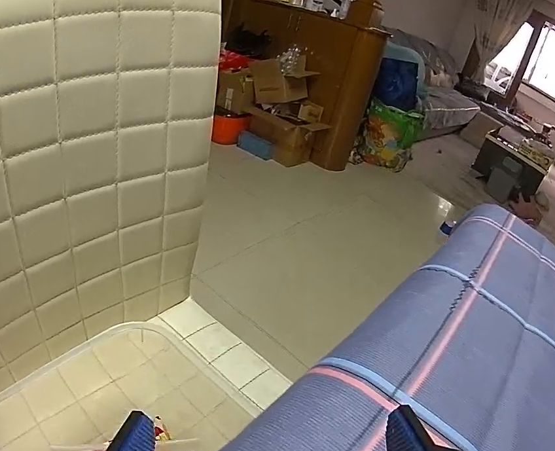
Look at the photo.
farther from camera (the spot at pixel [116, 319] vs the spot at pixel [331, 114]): the spot at pixel [331, 114]
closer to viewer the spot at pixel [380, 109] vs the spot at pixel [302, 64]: the spot at pixel [302, 64]
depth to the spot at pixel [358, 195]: 2.15 metres
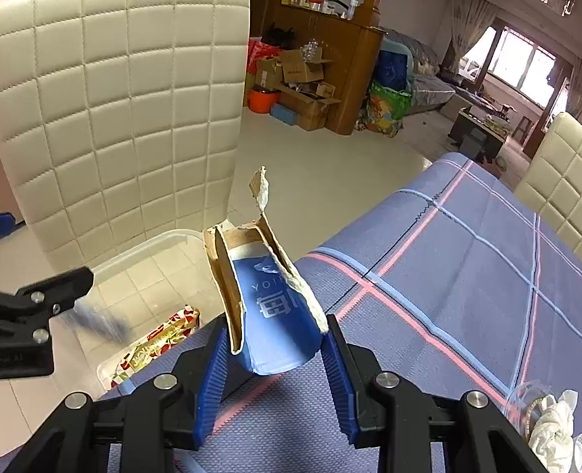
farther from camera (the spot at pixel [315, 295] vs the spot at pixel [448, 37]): the spot at pixel [448, 37]
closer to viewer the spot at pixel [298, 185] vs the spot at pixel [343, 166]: the spot at pixel [298, 185]
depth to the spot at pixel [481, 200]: 0.36 metres
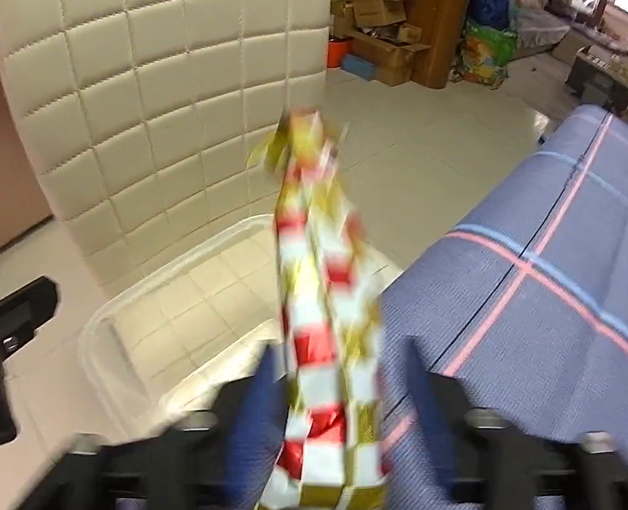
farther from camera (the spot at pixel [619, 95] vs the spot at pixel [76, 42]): the spot at pixel [619, 95]
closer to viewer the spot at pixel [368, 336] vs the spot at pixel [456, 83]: the spot at pixel [368, 336]
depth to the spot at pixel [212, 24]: 0.34 metres
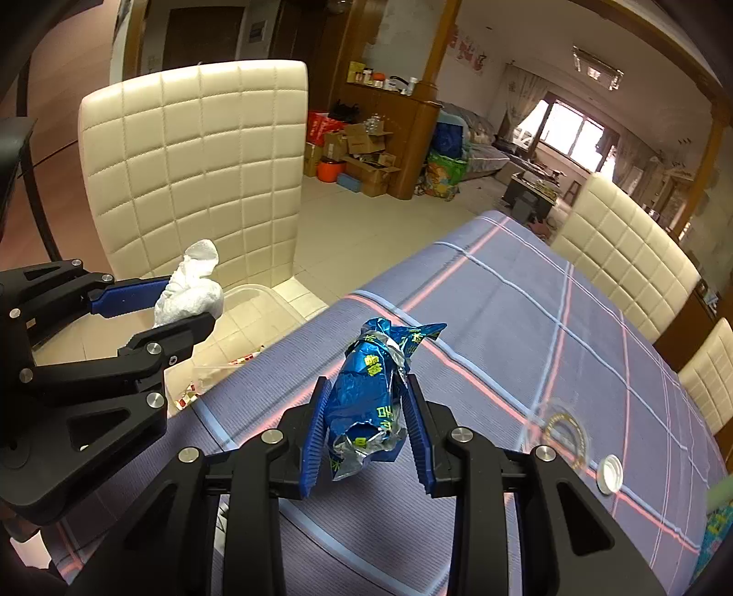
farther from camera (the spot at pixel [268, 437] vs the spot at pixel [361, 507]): the spot at pixel [361, 507]
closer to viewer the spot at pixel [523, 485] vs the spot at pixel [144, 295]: the spot at pixel [523, 485]
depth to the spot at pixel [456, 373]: 0.21 metres
